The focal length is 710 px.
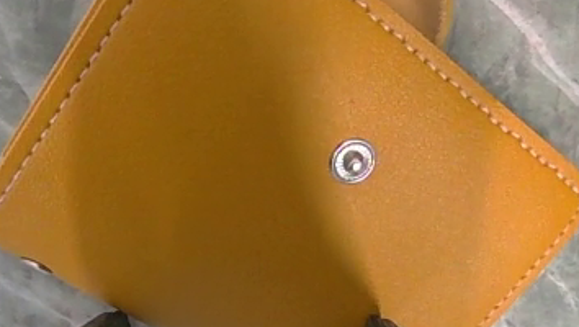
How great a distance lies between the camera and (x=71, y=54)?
0.385ft

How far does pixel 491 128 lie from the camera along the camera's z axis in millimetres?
139

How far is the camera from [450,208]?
0.14 m

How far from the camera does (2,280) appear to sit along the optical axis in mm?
144

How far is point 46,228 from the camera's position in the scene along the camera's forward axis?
0.13 meters

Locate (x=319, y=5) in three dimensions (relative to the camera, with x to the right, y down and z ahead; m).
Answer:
(0.005, -0.026, 0.124)

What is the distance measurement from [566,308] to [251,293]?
3.36 inches

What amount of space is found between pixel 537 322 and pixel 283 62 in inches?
3.86

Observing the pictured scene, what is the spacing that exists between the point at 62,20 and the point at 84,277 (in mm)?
48

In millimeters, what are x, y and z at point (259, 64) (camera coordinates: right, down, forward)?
(-5, -17, 124)

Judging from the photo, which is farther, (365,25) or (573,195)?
(573,195)

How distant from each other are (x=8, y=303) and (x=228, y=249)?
51mm

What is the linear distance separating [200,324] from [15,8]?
0.07 m

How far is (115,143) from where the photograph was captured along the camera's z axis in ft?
0.41

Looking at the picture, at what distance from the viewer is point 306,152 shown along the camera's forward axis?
131mm

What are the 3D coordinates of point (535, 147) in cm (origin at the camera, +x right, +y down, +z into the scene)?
(4.9, -0.3, 14.3)

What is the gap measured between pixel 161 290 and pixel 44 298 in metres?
0.03

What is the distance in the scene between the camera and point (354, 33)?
126mm

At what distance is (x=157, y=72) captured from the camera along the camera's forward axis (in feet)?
0.40
